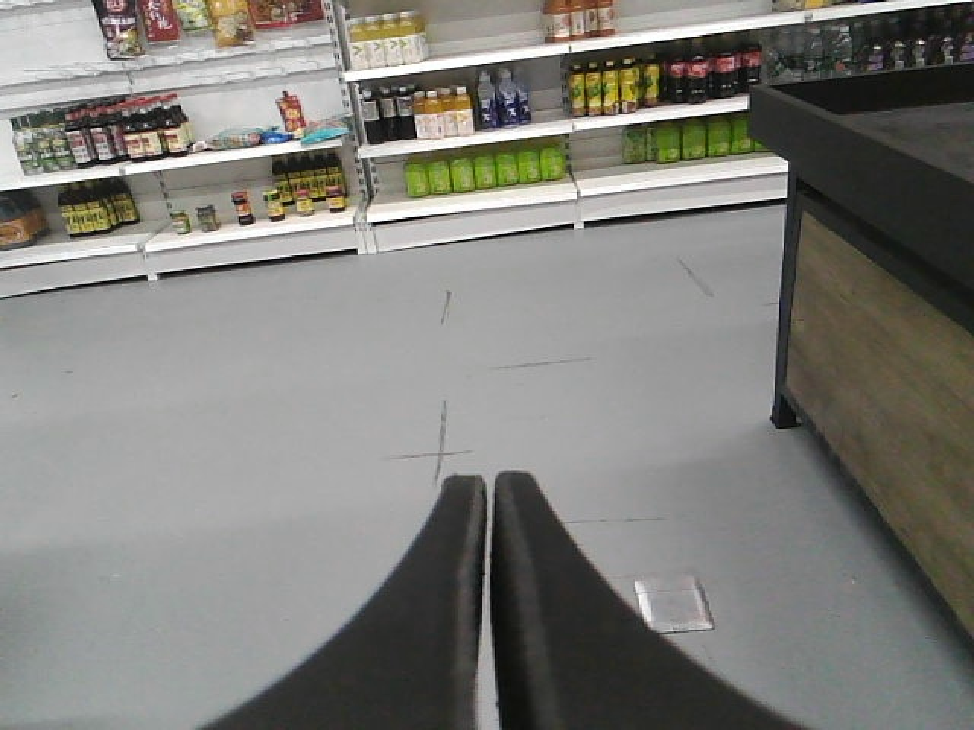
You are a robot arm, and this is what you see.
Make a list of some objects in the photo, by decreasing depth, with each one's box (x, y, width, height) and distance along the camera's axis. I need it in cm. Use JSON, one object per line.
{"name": "green bottle", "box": [405, 161, 26, 37], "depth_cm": 333.9}
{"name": "small glass jar", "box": [170, 210, 22, 24], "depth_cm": 331.8}
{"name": "green bottle", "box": [473, 154, 25, 36], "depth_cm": 331.5}
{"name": "green bottle", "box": [540, 146, 26, 35], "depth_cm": 331.2}
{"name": "green bottle", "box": [426, 160, 26, 35], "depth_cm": 331.1}
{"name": "green bottle", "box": [450, 157, 26, 36], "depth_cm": 331.1}
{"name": "small glass jar", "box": [295, 189, 20, 28], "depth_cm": 330.9}
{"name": "green bottle", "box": [495, 149, 24, 38], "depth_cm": 330.4}
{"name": "white store shelf", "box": [367, 179, 211, 45], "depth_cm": 330.3}
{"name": "green bottle", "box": [682, 119, 26, 41], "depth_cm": 330.0}
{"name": "green bottle", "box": [517, 146, 25, 38], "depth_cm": 330.0}
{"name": "green bottle", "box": [653, 122, 27, 42], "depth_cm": 329.2}
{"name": "white store shelf", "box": [145, 201, 213, 53], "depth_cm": 327.6}
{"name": "green bottle", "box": [706, 116, 24, 41], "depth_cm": 327.2}
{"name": "white store shelf", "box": [575, 152, 213, 46], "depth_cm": 326.4}
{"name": "white store shelf", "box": [359, 111, 215, 47], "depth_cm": 316.1}
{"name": "white store shelf", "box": [572, 94, 177, 38], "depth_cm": 310.8}
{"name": "yellow bottle", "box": [380, 14, 25, 53], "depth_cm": 298.5}

